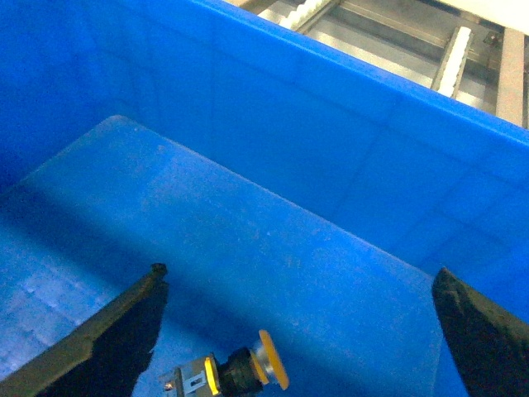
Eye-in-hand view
claw alignment to the yellow button at <235, 376> (meters; count right and down as positive): [-0.031, +0.125]
fingers to the yellow button at <235, 376> forward along the gripper's axis (meters): 0.049
